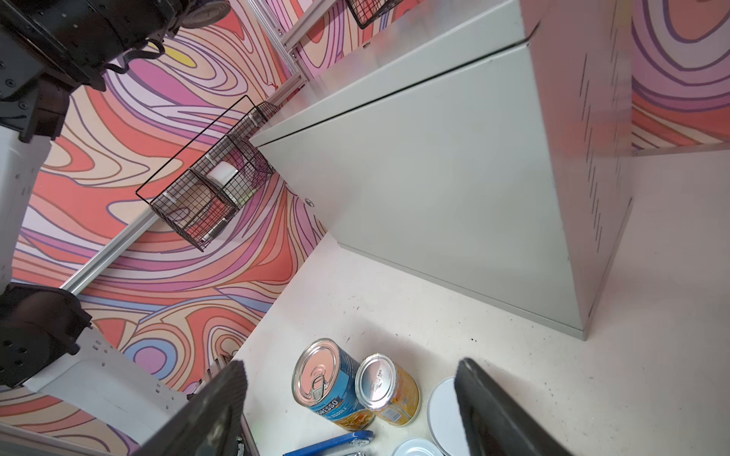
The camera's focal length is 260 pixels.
Could you figure out which of the spot at pixel (191, 30) and the spot at pixel (399, 210) is farther away? Reply in plain English.
Between the spot at pixel (191, 30) and the spot at pixel (399, 210), the greater distance from the camera belongs to the spot at pixel (191, 30).
How far does the spot at pixel (356, 371) lie from the point of view of this shot, in centimetres? Reply in plain English.
The camera is separated from the spot at pixel (356, 371) by 36.7 cm.
The spot at pixel (288, 205) or the spot at pixel (553, 310), farther from camera? Reply in plain English.
Comparing the spot at pixel (288, 205) with the spot at pixel (553, 310), the object at greater depth is the spot at pixel (288, 205).
The spot at pixel (553, 310) is how far from the blue-labelled can near (327, 383), in centimetres? Reply in plain English.
The segment joining the blue-labelled can near (327, 383) and the spot at pixel (553, 310) has a length of 28.8 cm.
Would you say the blue-labelled can near (327, 383) lies more than 17 cm from where the camera is?
yes
Let me know the depth of the spot at pixel (164, 338). Report lengths in centimetres. Reply in plain English.
The camera sees the spot at pixel (164, 338) at a depth of 65.5 cm.
